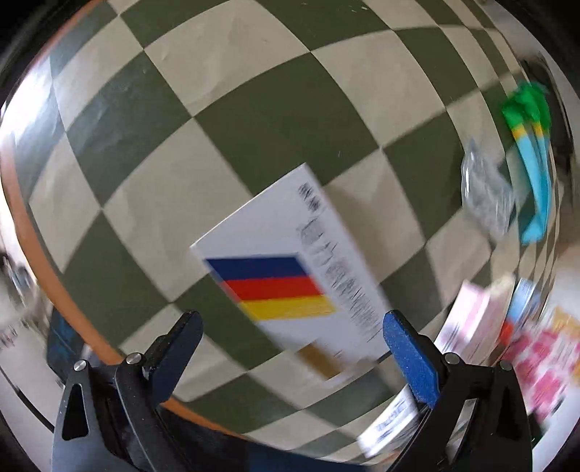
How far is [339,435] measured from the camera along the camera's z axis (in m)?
0.265

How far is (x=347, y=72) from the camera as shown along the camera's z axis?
122mm

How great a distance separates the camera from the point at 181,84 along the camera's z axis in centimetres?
10.6

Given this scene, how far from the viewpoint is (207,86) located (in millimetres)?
111

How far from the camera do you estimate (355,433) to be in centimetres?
26.9

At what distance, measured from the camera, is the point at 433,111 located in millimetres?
139

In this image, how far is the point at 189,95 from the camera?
0.111 m
